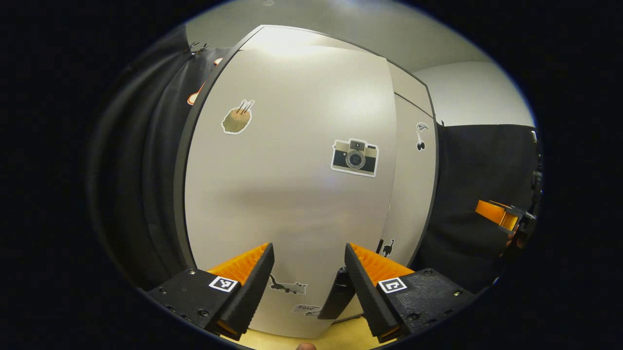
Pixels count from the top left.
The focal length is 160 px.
- the spot at (206, 157) distance from viewpoint: 14 cm
- camera depth of the spot at (395, 267): 8 cm
- the spot at (234, 104) distance to camera: 15 cm
- the spot at (281, 168) distance from viewpoint: 16 cm
- the spot at (244, 123) camera distance: 15 cm
- the spot at (196, 179) depth value: 14 cm
